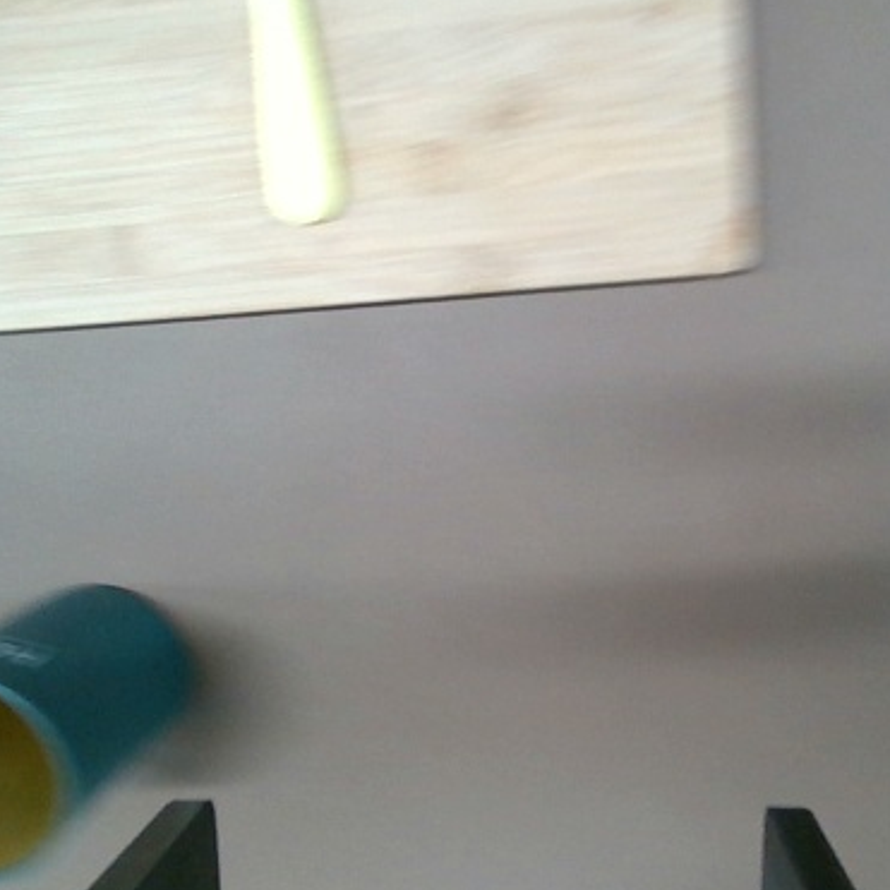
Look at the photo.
Q: Find the offset of the handle at (298,123) from the fingertip point, expressed in the gripper frame.
(1) 0.085 m left, 0.172 m down, 0.199 m forward
(2) 0.085 m left, 0.172 m up, 0.199 m forward
(3) 0.085 m right, 0.172 m up, 0.199 m forward
(4) 0.085 m right, 0.172 m down, 0.199 m forward
A: 2
